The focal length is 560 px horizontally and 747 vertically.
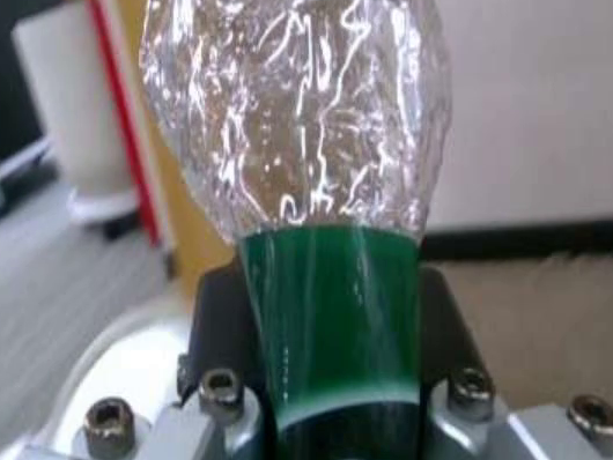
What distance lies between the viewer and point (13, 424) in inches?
35.66

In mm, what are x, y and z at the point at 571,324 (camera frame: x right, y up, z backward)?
(371, -100, -815)

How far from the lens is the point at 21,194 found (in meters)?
2.11

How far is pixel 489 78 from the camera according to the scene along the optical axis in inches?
34.49

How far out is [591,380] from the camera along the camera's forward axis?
0.72 metres

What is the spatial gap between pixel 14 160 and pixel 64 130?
599 mm

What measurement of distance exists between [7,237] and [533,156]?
1.57 m

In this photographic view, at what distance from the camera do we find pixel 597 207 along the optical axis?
0.89 metres

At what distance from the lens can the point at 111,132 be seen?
5.073 ft

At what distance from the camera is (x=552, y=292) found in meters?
0.88

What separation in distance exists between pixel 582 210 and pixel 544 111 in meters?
0.14

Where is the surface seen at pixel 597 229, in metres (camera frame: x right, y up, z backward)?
(0.443, 0.000, -0.896)

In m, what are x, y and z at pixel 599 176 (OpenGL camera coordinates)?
(0.433, 0.059, -0.872)

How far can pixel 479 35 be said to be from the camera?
86.0 centimetres

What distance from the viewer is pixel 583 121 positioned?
855 millimetres
